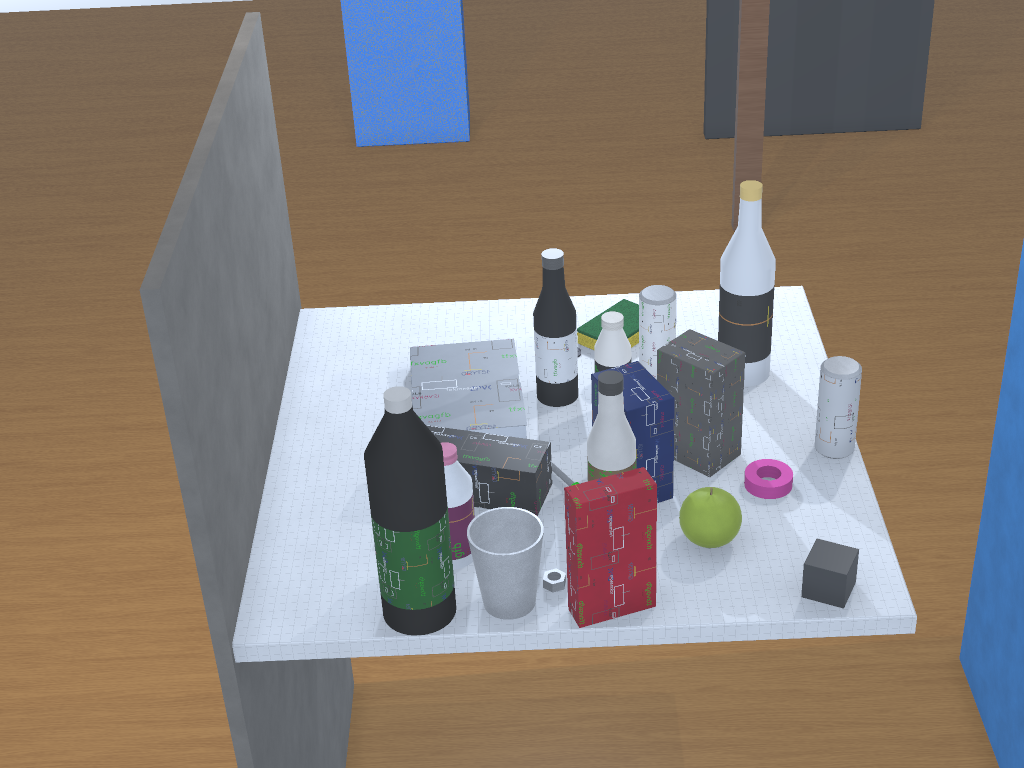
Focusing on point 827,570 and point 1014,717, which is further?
point 1014,717

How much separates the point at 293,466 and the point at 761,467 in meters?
0.630

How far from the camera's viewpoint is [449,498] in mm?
1838

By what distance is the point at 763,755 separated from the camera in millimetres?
2723

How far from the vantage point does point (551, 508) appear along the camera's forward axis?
1.991 m

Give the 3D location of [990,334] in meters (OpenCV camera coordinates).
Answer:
(1.200, -0.124, 3.855)

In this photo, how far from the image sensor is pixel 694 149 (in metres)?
4.848

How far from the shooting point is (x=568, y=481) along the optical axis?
2019 mm

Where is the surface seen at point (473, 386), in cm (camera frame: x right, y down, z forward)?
(-5.5, 0.4, 217.6)

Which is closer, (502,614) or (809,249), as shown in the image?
(502,614)

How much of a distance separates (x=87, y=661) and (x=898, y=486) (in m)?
1.739

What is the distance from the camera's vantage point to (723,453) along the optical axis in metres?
2.034

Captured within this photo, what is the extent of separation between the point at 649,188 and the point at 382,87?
926 mm

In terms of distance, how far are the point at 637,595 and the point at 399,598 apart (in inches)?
10.97

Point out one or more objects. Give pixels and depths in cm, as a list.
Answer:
- bottle (555, 336): 212.2 cm
- book (469, 387): 217.4 cm

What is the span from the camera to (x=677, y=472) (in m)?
2.044

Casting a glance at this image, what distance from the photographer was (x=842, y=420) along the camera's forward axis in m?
2.014

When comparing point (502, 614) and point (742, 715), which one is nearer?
point (502, 614)
